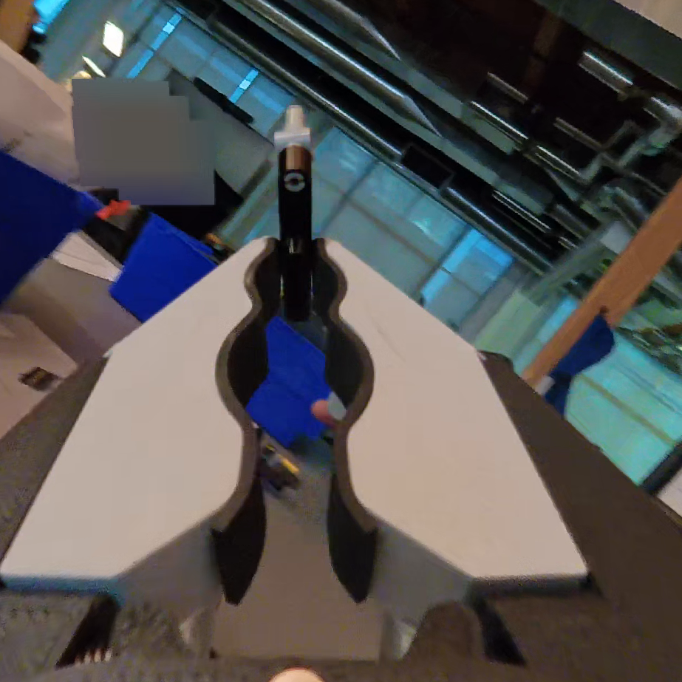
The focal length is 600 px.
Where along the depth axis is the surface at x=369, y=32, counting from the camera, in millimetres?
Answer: About 4831 mm.
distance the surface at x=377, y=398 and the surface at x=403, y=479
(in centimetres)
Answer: Roughly 1.5 cm in a straight line.
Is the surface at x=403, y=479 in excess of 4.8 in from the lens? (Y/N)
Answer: N
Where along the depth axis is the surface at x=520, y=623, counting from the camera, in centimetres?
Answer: 6.4 cm, roughly.
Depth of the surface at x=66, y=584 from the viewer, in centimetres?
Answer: Roughly 6.4 cm.
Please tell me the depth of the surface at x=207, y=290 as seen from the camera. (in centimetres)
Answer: The depth is 11.0 cm.
